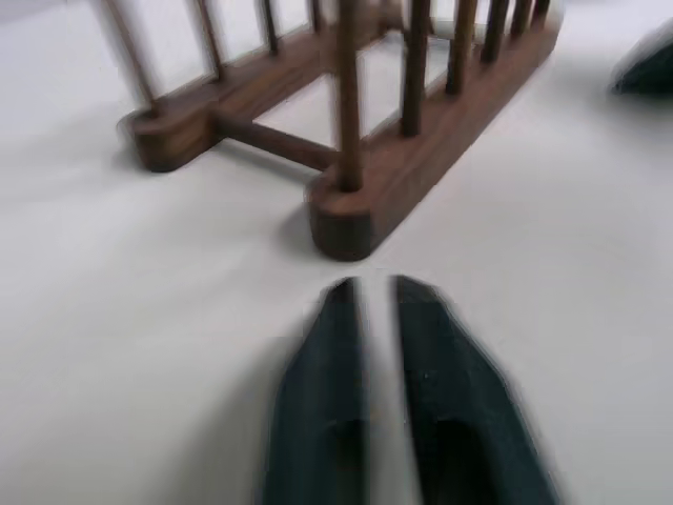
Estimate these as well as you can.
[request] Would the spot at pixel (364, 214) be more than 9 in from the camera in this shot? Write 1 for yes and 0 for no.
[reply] 0
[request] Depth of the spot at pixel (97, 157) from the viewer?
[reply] 18.0 cm.
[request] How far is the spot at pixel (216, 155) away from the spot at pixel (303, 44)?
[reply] 9.0 cm.
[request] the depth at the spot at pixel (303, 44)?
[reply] 22.2 cm.
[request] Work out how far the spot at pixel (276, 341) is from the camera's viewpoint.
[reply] 11.0 cm.
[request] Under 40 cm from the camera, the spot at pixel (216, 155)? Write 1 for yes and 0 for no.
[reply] 1
